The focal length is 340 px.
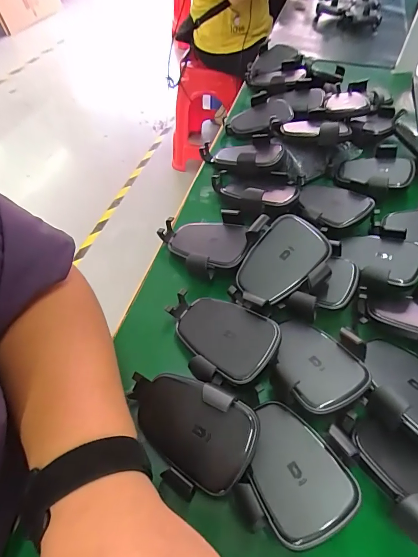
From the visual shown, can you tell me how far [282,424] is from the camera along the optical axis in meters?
0.294

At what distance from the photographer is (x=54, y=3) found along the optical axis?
7.251ft

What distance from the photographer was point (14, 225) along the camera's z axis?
259mm

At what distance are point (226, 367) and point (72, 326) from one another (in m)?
0.136

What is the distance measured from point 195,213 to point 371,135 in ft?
1.067

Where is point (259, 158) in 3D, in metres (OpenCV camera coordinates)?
(0.072, -0.171, 0.492)

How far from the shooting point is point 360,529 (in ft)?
0.884

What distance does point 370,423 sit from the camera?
301 millimetres

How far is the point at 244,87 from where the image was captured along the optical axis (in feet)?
2.199

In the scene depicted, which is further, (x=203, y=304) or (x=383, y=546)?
(x=203, y=304)

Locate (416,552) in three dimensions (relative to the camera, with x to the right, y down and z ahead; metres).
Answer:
(0.158, 0.209, 0.263)

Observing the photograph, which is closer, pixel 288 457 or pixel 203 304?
pixel 288 457

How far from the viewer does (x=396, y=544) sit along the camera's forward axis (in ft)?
0.877

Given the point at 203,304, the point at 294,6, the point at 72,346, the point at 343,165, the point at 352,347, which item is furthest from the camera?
the point at 294,6

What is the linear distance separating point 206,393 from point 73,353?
107 millimetres

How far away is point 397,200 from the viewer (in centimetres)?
47.5

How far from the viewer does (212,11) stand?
106.5 centimetres

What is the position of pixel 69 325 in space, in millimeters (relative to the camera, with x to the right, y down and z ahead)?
(-109, 37, 271)

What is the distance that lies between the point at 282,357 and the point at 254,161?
0.281 metres

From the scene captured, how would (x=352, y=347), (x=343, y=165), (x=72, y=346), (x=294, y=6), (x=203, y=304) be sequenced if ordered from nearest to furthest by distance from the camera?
(x=72, y=346), (x=352, y=347), (x=203, y=304), (x=343, y=165), (x=294, y=6)

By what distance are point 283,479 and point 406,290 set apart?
236mm

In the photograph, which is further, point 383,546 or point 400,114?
point 400,114

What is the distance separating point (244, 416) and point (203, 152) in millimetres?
397
